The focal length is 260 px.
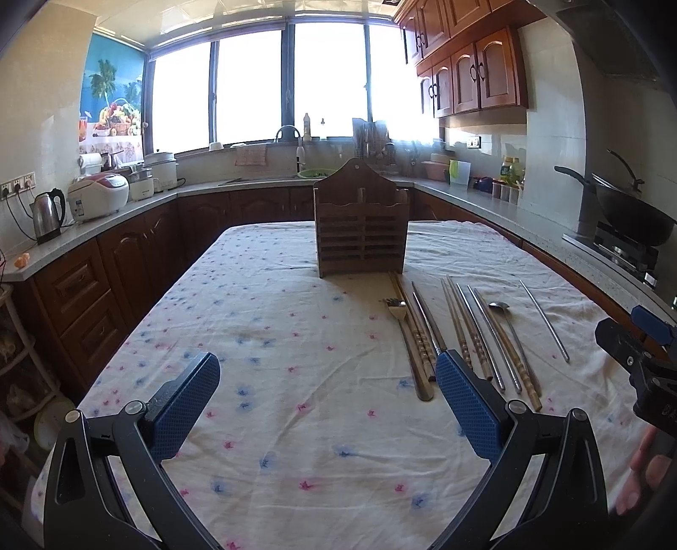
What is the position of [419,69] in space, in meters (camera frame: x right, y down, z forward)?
(0.720, -1.605, 1.434)

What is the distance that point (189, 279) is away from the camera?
0.409m

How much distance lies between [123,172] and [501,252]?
214.1cm

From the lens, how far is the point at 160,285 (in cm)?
123.6

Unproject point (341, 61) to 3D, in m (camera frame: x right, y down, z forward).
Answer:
(0.133, -1.788, 1.610)

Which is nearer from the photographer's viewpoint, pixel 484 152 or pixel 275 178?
pixel 484 152

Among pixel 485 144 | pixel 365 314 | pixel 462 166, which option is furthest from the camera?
pixel 485 144

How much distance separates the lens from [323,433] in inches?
6.79

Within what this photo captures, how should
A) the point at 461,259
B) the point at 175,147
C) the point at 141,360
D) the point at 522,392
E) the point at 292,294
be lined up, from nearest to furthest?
the point at 522,392 → the point at 141,360 → the point at 292,294 → the point at 461,259 → the point at 175,147

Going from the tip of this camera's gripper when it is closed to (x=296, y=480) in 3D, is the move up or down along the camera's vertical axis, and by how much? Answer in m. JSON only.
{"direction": "down", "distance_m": 0.102}

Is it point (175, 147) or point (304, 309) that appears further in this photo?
point (175, 147)

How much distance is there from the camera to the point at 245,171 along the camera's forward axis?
1.810 m

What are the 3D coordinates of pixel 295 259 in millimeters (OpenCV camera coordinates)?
(-56, -33, 480)

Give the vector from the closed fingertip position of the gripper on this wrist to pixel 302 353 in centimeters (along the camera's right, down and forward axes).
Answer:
(-2.3, 4.2, 12.6)

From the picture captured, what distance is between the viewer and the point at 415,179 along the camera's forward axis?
5.140ft

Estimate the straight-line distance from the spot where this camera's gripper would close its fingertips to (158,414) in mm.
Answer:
88

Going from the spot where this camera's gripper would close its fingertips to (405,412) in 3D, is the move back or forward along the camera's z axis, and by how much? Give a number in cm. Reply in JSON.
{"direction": "forward", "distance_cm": 5.6}

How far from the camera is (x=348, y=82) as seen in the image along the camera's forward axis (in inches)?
66.91

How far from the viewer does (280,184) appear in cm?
136.3

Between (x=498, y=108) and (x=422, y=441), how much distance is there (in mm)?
1364

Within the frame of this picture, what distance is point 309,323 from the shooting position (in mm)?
303

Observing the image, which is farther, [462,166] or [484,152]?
[484,152]

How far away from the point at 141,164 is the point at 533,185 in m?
2.176

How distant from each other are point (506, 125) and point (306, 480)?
5.760 ft

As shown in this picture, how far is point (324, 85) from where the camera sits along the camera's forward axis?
5.600 feet

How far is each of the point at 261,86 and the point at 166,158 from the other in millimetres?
973

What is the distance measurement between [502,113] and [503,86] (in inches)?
7.54
